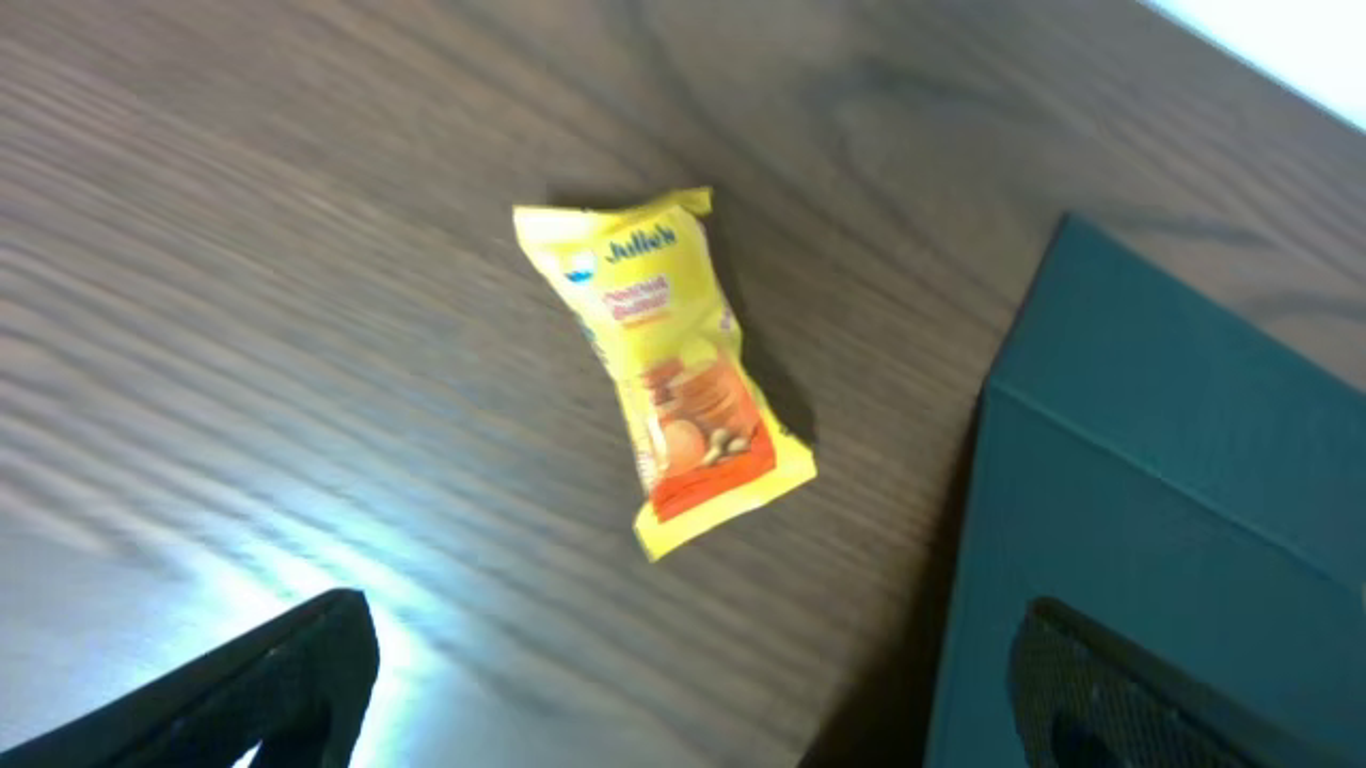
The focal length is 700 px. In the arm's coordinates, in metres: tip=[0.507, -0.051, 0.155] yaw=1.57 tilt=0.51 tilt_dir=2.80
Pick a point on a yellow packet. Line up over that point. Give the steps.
Yellow packet: pixel (624, 259)
Spot straight below the gripper: (606, 487)
Offset right in the picture ≈ 0.002 m
Offset up in the picture ≈ 0.075 m
Picture right, in the arm's axes = (cos(yaw), sin(yaw)) = (cos(1.57), sin(1.57)) = (0.001, 1.000)
Picture up, in the arm's axes = (-sin(yaw), cos(yaw)) = (-1.000, 0.001)
Move = offset right × picture right + offset up × picture up = 0.002 × (0.001, 1.000) + 0.075 × (-1.000, 0.001) = (-0.075, 0.002) m
Target = tip + move = (0.507, -0.051) + (-0.075, 0.002) = (0.432, -0.049) m
Length of the move = √((-0.075)² + 0.002²) = 0.075 m
Lined up before moving (within 0.02 m)? 0.075 ≥ 0.02, so no
